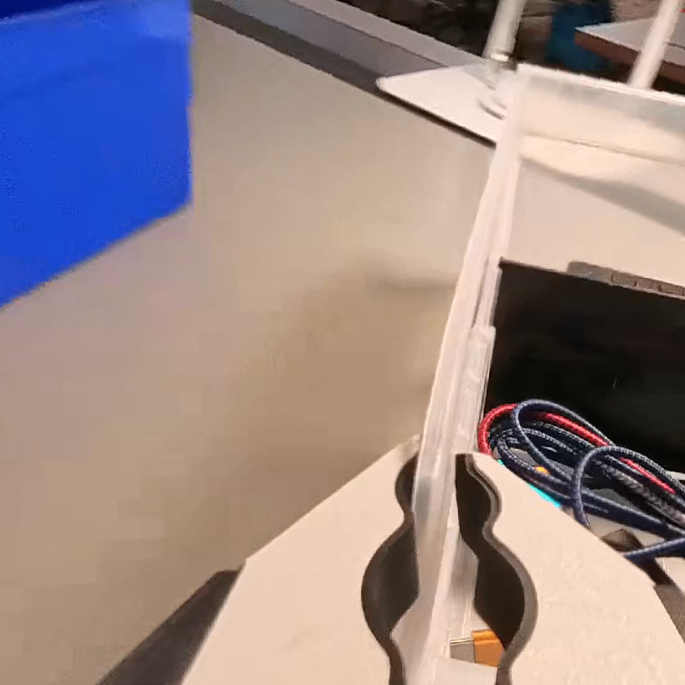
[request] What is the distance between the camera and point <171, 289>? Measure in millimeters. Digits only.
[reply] 360
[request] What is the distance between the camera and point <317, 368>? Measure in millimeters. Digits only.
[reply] 311
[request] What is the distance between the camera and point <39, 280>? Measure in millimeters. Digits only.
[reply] 352
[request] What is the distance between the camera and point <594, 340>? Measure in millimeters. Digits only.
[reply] 232
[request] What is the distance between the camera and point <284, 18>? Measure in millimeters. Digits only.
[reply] 802
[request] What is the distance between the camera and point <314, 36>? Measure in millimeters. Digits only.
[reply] 761
